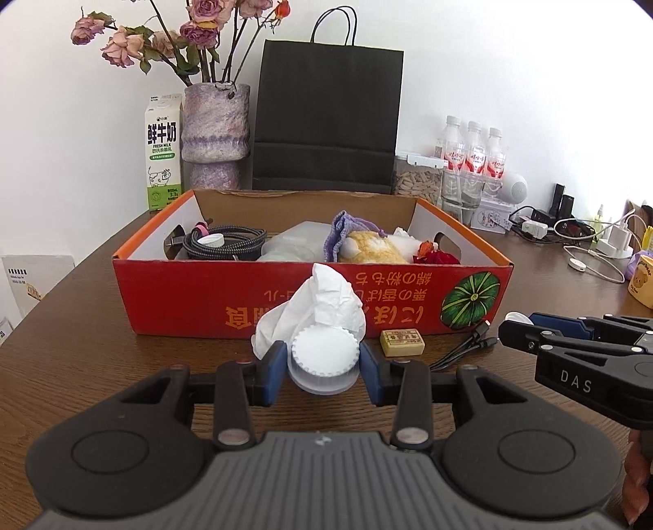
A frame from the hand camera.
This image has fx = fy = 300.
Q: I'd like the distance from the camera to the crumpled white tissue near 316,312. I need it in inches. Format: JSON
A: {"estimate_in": 6.4}
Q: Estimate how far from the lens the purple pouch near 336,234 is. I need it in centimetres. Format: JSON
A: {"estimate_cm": 26.1}
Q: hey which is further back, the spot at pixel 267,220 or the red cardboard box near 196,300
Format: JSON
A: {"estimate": "spot at pixel 267,220"}
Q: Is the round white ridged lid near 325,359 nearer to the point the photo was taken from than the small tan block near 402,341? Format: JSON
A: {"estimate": true}
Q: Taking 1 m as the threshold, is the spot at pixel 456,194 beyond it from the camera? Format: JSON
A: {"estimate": false}
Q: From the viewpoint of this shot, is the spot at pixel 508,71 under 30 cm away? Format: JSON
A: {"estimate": false}
